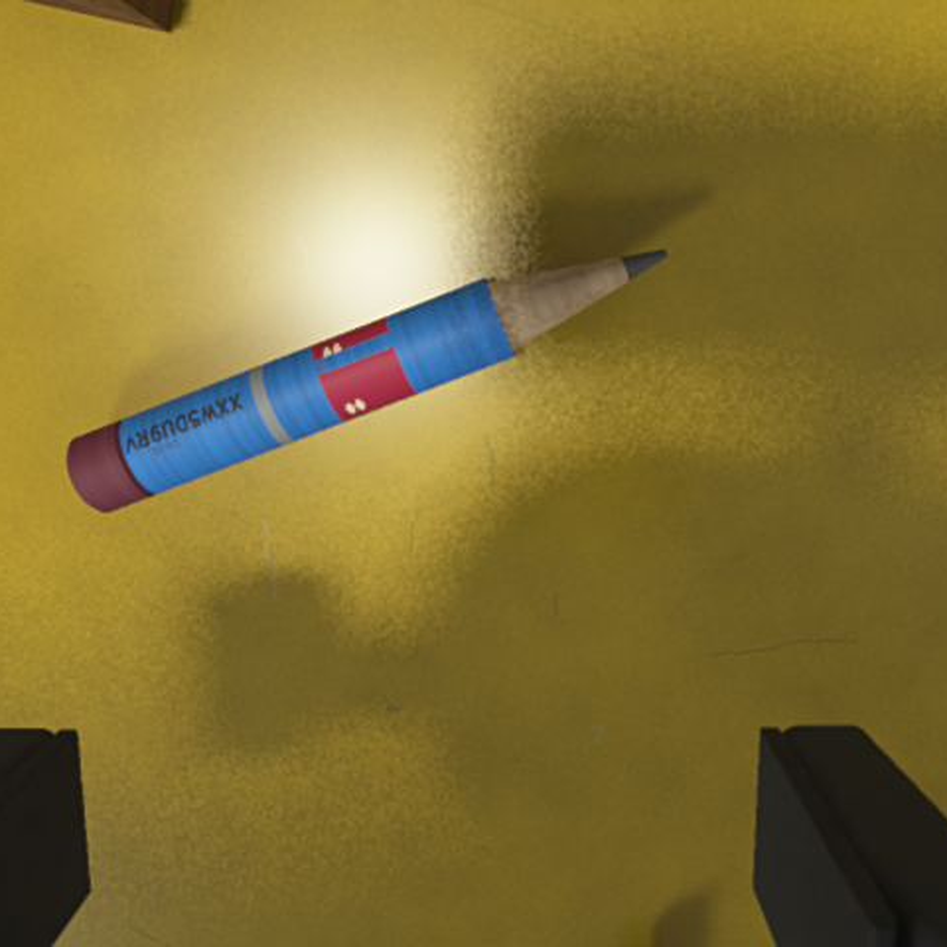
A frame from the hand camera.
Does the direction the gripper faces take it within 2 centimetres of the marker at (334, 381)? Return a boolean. false
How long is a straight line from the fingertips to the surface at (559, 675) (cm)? around 8.0 centimetres
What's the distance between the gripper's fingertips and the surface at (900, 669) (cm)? around 11.2 centimetres
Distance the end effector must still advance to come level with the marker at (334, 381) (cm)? around 6.1 centimetres
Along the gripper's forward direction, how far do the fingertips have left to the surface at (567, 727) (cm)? around 7.7 centimetres
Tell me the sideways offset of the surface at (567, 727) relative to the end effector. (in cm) right: 2.0 centimetres
